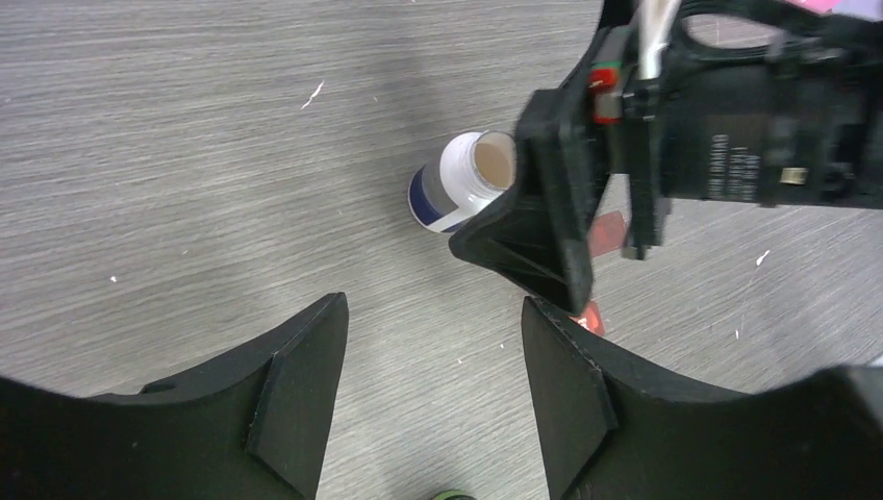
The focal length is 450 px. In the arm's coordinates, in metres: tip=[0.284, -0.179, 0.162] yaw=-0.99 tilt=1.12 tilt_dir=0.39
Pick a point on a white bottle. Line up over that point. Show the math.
White bottle: pixel (455, 186)
Going straight down, the gripper lands at: (347, 326)
Error right in the picture ≈ 0.042 m
Error up in the picture ≈ 0.074 m
Picture right, in the arm's axes = (cos(yaw), sin(yaw)) = (cos(-0.99), sin(-0.99)) = (0.549, -0.836)
Picture up, in the arm's axes = (-sin(yaw), cos(yaw)) = (0.836, 0.549)
Move = error right · picture right + error up · picture up = 0.042 · (0.549, -0.836) + 0.074 · (0.836, 0.549) = (0.085, 0.006) m
New position = tip + move = (0.284, -0.179) + (0.085, 0.006) = (0.369, -0.173) m
Length of the move = √(0.085² + 0.006²) = 0.085 m
Lined up already (within 0.02 m)? 0.085 ≥ 0.02, so no
